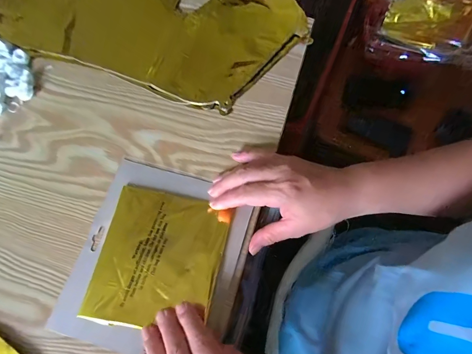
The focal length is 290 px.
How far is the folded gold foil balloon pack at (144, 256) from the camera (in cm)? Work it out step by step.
Edge pixels: (176, 194), (137, 328)
Actual span across the line of sight ≈ 14.6 cm
Apparent span = √((176 − 137)² + (328 − 194)²) = 140 px
Distance = focal length × actual span ÷ apparent span = 290 × 14.6 ÷ 140 = 30.2 cm
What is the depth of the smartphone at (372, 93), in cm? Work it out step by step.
Edge pixels: (342, 93), (412, 92)
Actual span across the line of sight ≈ 18.4 cm
Apparent span = √((412 − 342)² + (93 − 92)²) = 70 px
Distance = focal length × actual span ÷ apparent span = 290 × 18.4 ÷ 70 = 76.2 cm
